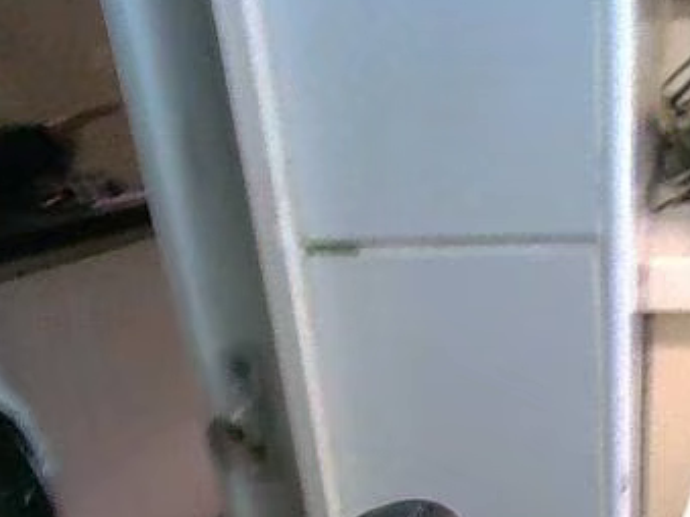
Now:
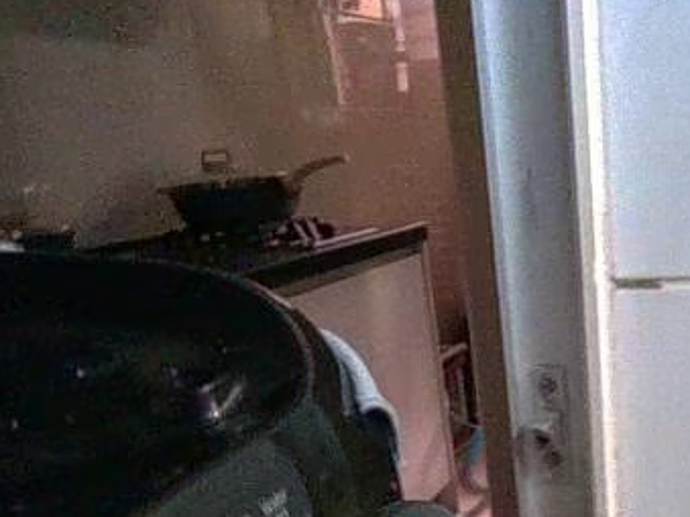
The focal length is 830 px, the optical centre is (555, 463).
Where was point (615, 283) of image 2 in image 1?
[306, 250]
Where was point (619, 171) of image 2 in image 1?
[295, 120]
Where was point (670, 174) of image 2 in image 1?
[354, 124]
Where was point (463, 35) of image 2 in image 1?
out of view
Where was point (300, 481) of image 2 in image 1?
out of view
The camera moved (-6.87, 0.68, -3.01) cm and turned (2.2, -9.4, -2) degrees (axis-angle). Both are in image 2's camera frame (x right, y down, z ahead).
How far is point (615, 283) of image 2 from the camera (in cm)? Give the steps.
In image 1: (306, 250)
Lens distortion: small
Without the rotation = (306, 250) rotated by (-2.2, 9.4, 2) degrees = (457, 284)
Disparity in x = 457 - 615 = -158 px
Pixels from centre = 457 - 555 = -98 px
Depth = (focal length * move right - pixels from centre * move ahead) / disparity = (830 * (-6.87) - (-98) * (-3.01)) / (-158) = (-5702.1 - 294.98) / (-158) = -5997.08 / (-158) = 38.0 cm
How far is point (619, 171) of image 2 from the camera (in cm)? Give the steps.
In image 1: (295, 120)
Lens distortion: small
Without the rotation = (295, 120) rotated by (-2.2, 9.4, 2) degrees = (452, 162)
Disparity in x = 452 - 619 = -167 px
Pixels from centre = 452 - 555 = -103 px
Depth = (focal length * move right - pixels from centre * move ahead) / disparity = (830 * (-6.87) - (-103) * (-3.01)) / (-167) = (-5702.1 - 310.03) / (-167) = -6012.13 / (-167) = 36.0 cm
